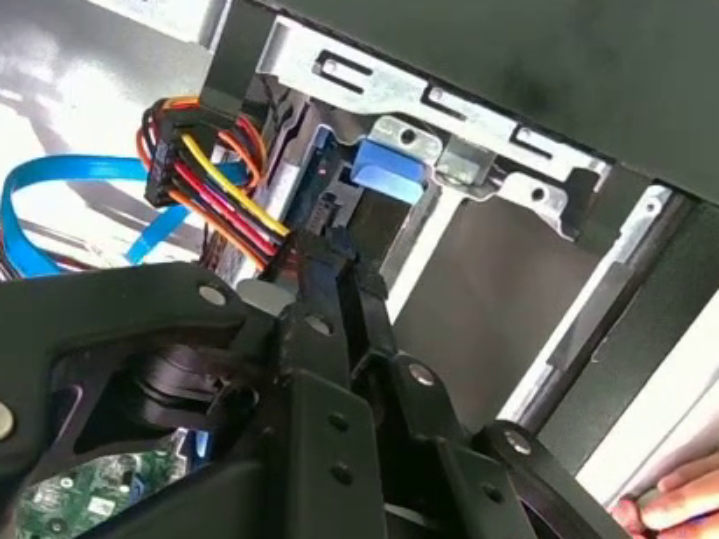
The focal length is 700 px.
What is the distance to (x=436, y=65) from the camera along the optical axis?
147mm

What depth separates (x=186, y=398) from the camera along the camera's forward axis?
4.36 inches

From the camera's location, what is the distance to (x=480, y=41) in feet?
0.48

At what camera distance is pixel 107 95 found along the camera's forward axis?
0.30m

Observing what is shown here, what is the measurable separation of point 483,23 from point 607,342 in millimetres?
85

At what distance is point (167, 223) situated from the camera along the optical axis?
0.26 meters

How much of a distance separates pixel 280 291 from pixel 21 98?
224mm

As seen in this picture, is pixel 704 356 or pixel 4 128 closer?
pixel 4 128

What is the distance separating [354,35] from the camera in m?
0.14

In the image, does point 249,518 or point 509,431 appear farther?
point 509,431

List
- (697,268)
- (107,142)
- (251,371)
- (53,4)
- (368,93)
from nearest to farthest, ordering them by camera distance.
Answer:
1. (251,371)
2. (368,93)
3. (697,268)
4. (53,4)
5. (107,142)

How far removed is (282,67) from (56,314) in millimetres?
80

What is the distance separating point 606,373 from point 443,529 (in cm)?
10.5

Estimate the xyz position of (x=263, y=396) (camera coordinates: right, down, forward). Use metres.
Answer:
(-0.015, 0.019, 0.104)

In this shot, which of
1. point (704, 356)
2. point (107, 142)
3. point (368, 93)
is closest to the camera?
point (368, 93)

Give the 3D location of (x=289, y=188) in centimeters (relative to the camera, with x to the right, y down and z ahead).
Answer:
(-1.8, -2.1, 17.9)

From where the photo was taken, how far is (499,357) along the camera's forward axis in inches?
9.54

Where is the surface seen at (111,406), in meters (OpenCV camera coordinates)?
(-0.039, 0.021, 0.104)

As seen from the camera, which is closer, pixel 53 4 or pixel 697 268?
pixel 697 268

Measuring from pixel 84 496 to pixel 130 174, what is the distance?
0.24 metres

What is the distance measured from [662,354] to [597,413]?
22 mm

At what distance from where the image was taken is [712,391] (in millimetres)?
424

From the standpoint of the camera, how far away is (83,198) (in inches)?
12.68
